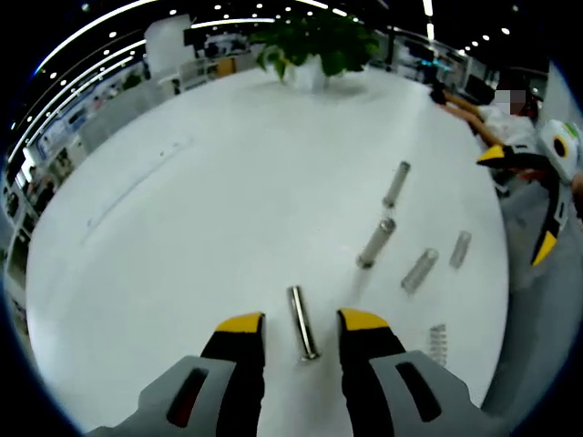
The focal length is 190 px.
Query: At what distance from the camera does the spot at column 310, row 261 appear?
Result: about 16.6 cm
Query: Can you tell how far the spot at column 201, row 228 is from the camera?
Result: about 18.6 cm
Query: what depth is the spot at column 414, row 113 at
Result: about 43.1 cm
Query: Camera distance of the spot at column 147, row 251?
Result: about 16.7 cm
Query: Depth to the spot at column 329, row 354, please.
Result: about 11.9 cm
Query: Next: depth of the spot at column 279, row 63 minus depth of the spot at column 424, row 219.
Result: about 23.2 cm
